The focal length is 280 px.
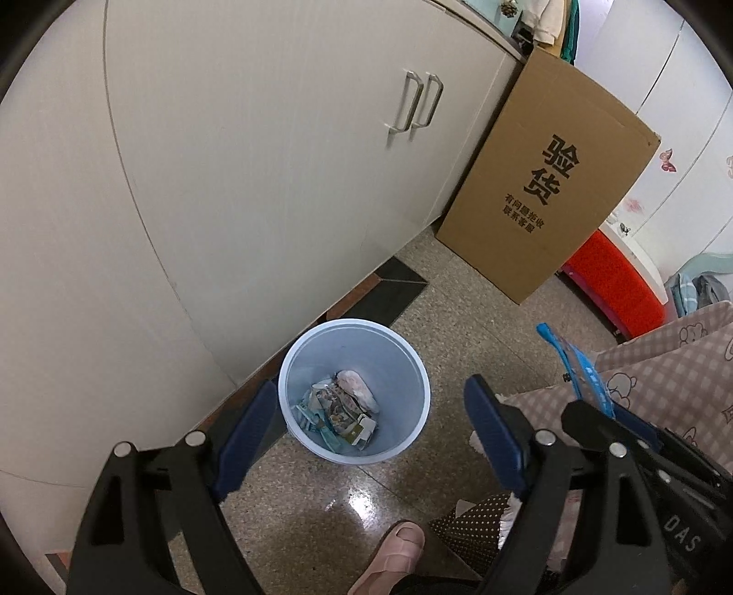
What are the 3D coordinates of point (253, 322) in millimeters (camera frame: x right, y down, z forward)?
(-183, 28, 425)

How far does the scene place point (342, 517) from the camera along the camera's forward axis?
503 mm

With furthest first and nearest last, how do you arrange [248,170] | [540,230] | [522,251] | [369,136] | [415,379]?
[522,251]
[540,230]
[415,379]
[369,136]
[248,170]

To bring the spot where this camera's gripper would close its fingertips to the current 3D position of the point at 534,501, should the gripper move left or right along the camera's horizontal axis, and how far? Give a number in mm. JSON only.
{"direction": "right", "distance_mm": 40}

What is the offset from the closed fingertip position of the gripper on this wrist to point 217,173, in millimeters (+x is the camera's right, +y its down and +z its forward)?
(-126, -145, 63)

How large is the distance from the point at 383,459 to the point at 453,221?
84.5 cm

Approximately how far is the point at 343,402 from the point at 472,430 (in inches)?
14.76

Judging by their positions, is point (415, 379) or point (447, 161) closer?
point (415, 379)

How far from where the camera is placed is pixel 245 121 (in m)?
0.176

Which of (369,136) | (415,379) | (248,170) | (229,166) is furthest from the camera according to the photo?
(415,379)

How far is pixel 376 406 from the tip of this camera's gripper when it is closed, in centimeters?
50.8

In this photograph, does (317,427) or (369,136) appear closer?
(369,136)

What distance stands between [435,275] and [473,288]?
147 millimetres

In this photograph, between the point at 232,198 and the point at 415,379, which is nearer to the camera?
the point at 232,198

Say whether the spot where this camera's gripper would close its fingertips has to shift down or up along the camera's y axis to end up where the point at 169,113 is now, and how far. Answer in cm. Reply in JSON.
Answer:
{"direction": "up", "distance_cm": 16.1}

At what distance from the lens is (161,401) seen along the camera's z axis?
31.6 centimetres

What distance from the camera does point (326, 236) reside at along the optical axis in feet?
1.440

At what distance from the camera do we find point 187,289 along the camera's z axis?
252mm

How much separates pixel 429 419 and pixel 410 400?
0.807 ft

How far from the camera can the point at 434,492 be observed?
573mm

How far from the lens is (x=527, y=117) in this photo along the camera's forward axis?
0.564 metres

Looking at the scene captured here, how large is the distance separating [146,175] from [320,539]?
0.699 m

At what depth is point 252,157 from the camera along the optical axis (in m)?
0.213

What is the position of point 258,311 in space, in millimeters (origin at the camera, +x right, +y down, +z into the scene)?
(-170, 9, 415)

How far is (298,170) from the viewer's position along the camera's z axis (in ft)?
0.903

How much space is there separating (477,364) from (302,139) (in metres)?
0.763

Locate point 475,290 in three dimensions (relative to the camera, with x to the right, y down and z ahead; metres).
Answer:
(0.383, -0.053, 0.958)
